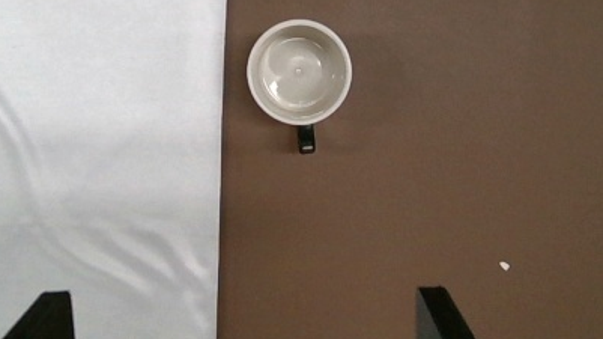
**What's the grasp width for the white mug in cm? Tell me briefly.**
The white mug: about 10.3 cm.

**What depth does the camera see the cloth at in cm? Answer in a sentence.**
It's roughly 61.3 cm from the lens.

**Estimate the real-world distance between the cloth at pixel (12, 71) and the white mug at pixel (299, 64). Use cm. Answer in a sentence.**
It comes to 30.4 cm.

